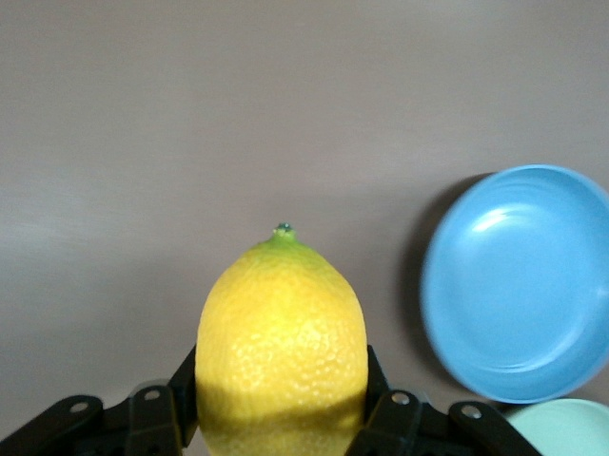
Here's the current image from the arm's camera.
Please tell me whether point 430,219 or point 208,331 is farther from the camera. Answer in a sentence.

Point 430,219 is more distant.

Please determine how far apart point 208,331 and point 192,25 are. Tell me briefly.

About 23.5 cm, straight-line.

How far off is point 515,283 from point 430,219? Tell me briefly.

Best guess: 9.7 cm.

